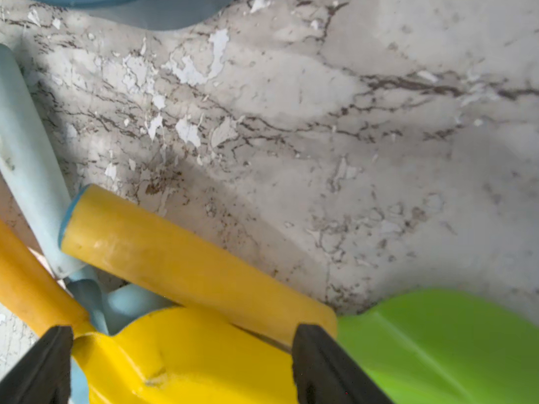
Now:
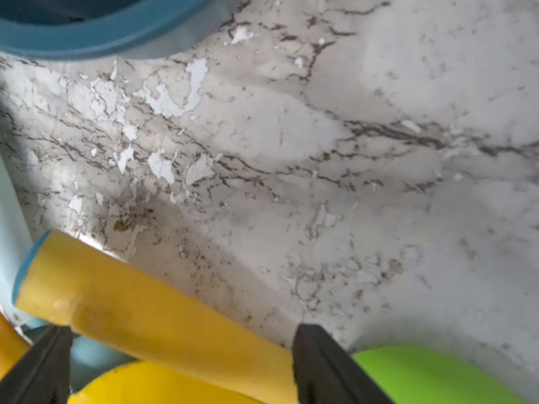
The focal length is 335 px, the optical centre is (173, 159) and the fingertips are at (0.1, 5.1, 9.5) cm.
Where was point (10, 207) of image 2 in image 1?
[53, 171]
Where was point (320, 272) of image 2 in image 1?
[343, 224]
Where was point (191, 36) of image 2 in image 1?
[211, 3]
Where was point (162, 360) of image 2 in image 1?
[192, 300]
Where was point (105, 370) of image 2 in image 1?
[140, 314]
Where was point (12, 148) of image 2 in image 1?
[54, 124]
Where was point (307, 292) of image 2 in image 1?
[331, 244]
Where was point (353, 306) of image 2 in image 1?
[378, 256]
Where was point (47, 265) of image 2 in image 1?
[87, 210]
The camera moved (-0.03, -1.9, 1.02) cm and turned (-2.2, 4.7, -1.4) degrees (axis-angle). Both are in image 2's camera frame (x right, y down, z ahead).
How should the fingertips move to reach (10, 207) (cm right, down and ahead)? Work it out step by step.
Match in image 1: (53, 171)
Lens distortion: small
Corrected for the turn = (53, 171) rotated by (2.2, -4.7, 1.4) degrees = (21, 155)
Parallax in y = 155 - 207 = -52 px
Pixels from centre = 155 - 159 = -4 px
Depth = (focal length · move down - pixels from centre · move ahead) / parallax = (335 · (-1.9) - (-4) · 1.02) / (-52) = (-636.5 - (-4.08)) / (-52) = -632.42 / (-52) = 12.2 cm
Right of the camera ≈ -6.0 cm
Down from the camera ≈ 1.6 cm
From the fingertips = (right, down, depth) - fingertips = (-6.0, 1.6, 12.2) - (0.1, 5.1, 9.5) = (-6.1, -3.5, 2.7) cm
Would closing now pinch that exact spot? no
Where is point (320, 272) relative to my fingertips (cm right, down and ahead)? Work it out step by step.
Match in image 1: (343, 224)
Lens distortion: small
Corrected for the turn = (343, 224) rotated by (2.2, -4.7, 1.4) degrees = (307, 212)
Parallax in y = 212 - 272 = -60 px
Pixels from centre = 212 - 159 = 53 px
Depth = (focal length · move down - pixels from centre · move ahead) / parallax = (335 · (-1.9) - 53 · 1.02) / (-60) = (-636.5 - 54.06) / (-60) = -690.56 / (-60) = 11.5 cm
Right of the camera ≈ 5.0 cm
Down from the camera ≈ 3.6 cm
From the fingertips = (right, down, depth) - fingertips = (5.0, 3.6, 11.5) - (0.1, 5.1, 9.5) = (4.9, -1.5, 2.0) cm
Would closing now pinch that exact spot? no
